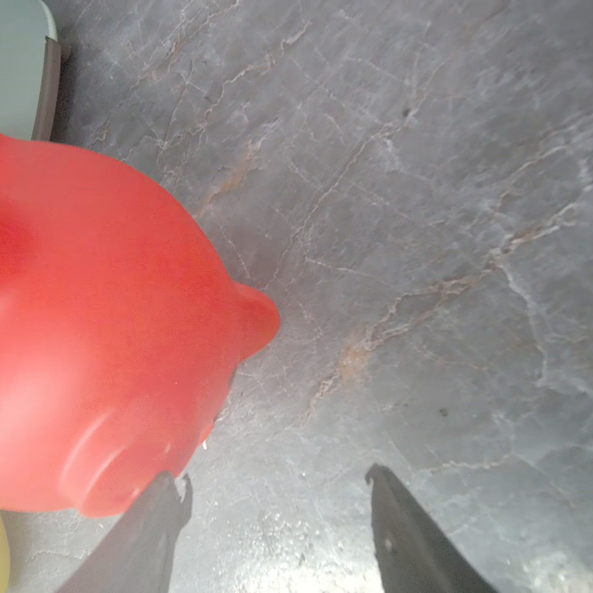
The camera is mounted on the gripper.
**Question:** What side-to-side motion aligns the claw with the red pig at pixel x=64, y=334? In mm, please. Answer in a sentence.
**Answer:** Seen from the wrist camera, the red pig at pixel x=64, y=334 is offset from the fingertips by 47 millimeters left.

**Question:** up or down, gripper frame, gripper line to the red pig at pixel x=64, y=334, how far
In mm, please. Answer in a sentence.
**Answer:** In the tool frame, the up-or-down offset from the tool line to the red pig at pixel x=64, y=334 is 47 millimeters up.

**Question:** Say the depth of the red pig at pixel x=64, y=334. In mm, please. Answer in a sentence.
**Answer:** The red pig at pixel x=64, y=334 lies at roughly 75 millimeters from the camera.

